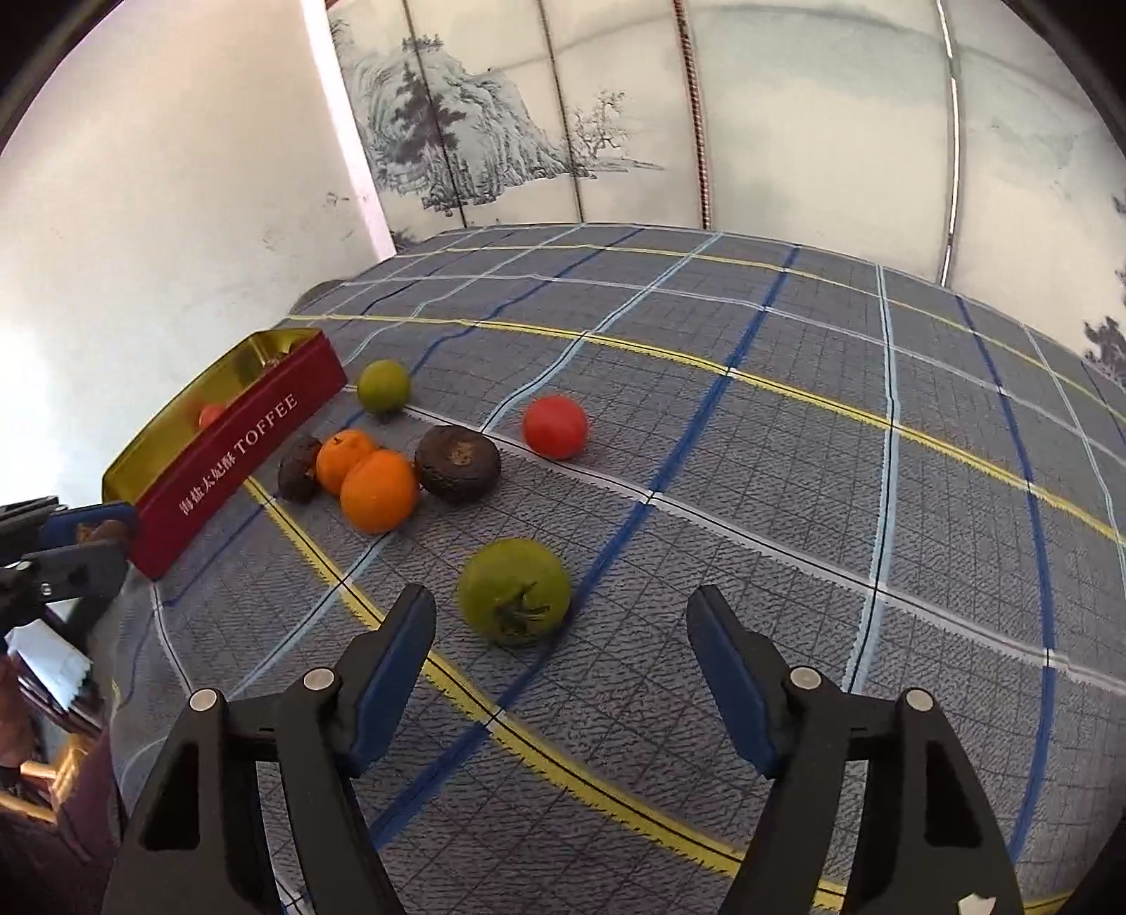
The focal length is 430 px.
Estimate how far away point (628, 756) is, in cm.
11.0
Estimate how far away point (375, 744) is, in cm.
6.5
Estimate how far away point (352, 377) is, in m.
0.320
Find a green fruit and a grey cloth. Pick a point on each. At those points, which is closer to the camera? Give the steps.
Green fruit: pixel (514, 590), depth ≈ 12.8 cm
Grey cloth: pixel (775, 458), depth ≈ 18.4 cm
Comparison: 12.8 < 18.4
Closer: green fruit
